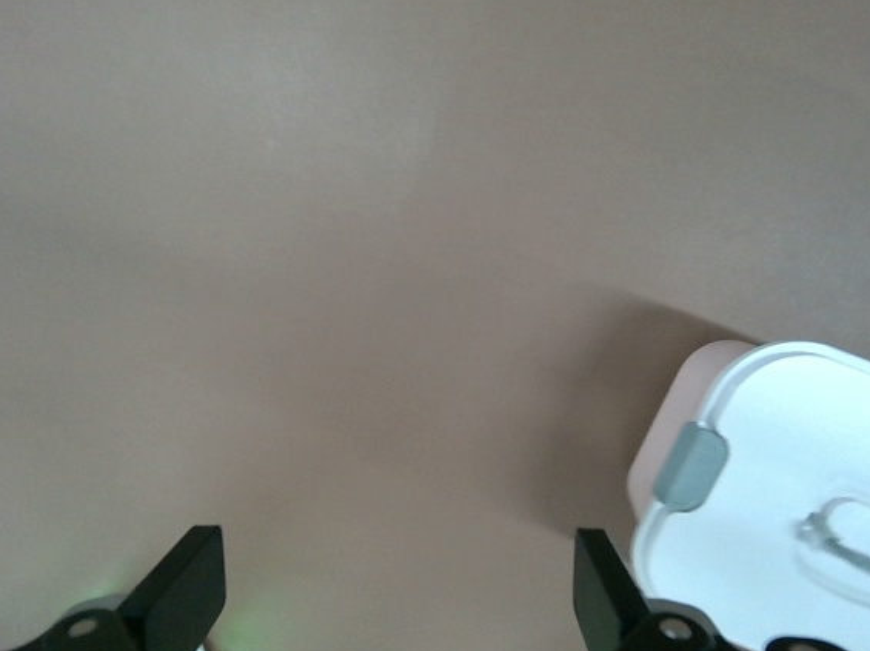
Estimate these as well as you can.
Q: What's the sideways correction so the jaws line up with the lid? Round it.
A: Close to 27 cm right.
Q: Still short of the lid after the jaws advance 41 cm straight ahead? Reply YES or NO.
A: NO
